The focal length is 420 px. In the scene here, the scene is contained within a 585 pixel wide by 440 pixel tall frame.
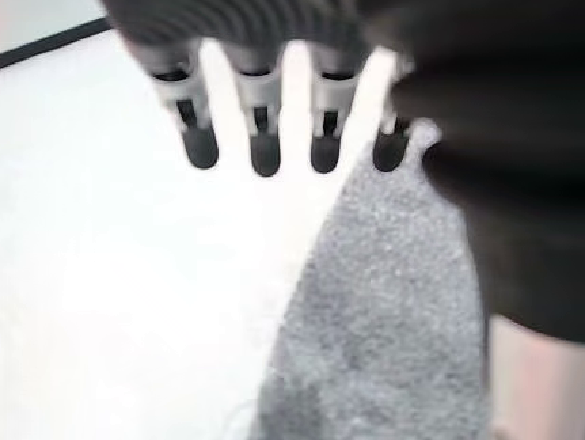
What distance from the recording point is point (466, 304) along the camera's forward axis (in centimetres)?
61.0

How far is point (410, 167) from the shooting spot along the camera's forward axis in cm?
75.3

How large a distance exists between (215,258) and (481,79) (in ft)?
2.174

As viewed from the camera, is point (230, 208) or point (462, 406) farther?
point (230, 208)

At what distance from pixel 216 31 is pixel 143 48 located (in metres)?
0.016

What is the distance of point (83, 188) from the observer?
824 mm

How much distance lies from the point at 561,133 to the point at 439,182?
0.024 m

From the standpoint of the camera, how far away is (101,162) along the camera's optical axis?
33.51 inches

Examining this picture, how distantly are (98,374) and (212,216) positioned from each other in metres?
0.314

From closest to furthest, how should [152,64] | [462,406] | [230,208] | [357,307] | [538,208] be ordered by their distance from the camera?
[538,208] → [152,64] → [462,406] → [357,307] → [230,208]

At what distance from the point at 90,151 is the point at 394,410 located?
74.6 centimetres

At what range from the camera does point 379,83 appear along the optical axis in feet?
2.832

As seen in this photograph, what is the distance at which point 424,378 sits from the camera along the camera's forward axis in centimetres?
56.3

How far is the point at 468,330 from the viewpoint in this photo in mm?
590

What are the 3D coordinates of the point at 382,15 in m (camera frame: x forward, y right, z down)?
(0.069, 0.014, -0.031)

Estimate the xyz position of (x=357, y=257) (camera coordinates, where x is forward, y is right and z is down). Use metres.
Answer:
(0.674, 0.105, 0.062)

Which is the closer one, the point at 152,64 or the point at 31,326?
the point at 152,64

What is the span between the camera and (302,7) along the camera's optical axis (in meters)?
0.076

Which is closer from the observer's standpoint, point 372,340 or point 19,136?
point 372,340

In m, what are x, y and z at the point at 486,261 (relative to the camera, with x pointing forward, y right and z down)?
(0.084, 0.039, 0.008)

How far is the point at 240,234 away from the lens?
2.379 feet

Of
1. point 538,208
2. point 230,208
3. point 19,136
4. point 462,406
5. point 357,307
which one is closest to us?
point 538,208

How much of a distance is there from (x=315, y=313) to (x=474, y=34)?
59.3 centimetres
